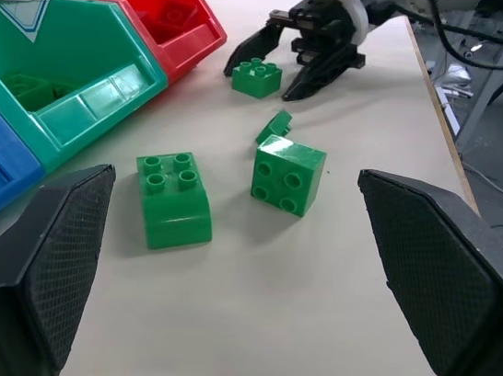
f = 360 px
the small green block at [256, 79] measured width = 4.3cm
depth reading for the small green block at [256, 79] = 30.2cm
